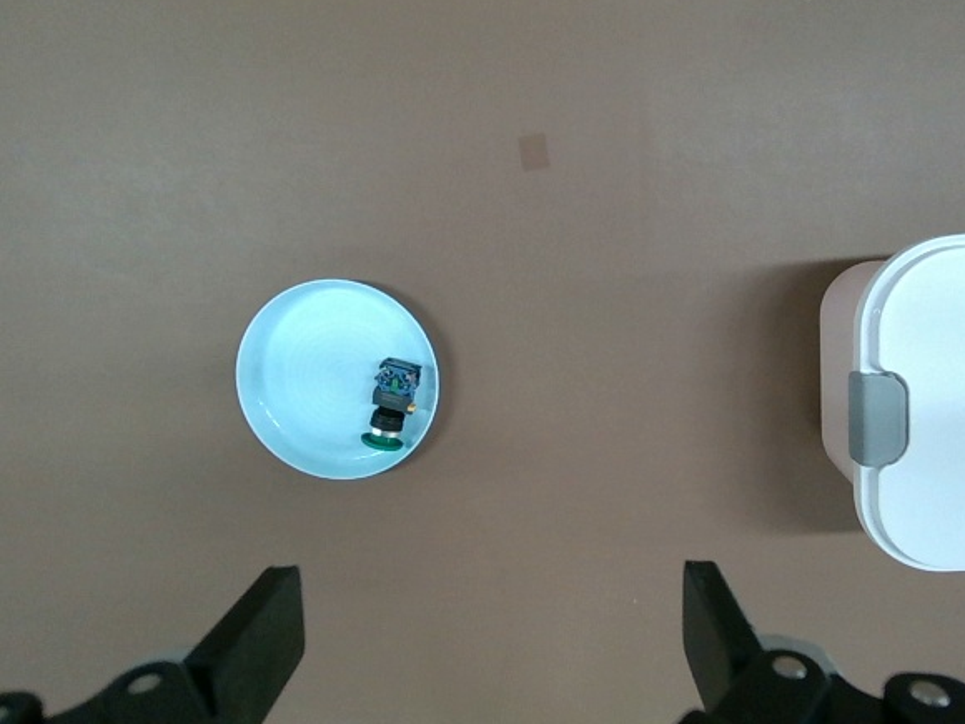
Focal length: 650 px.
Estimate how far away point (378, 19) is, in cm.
54.7
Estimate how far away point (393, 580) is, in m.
0.624
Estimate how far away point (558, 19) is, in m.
0.542
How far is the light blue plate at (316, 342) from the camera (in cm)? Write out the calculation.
Actual size ≈ 18.4 cm
Edge pixels: (237, 379), (438, 379)
Apparent size = 438 − 237 = 201 px
Depth = focal length × actual size ÷ apparent size = 650 × 18.4 ÷ 201 = 59.5 cm
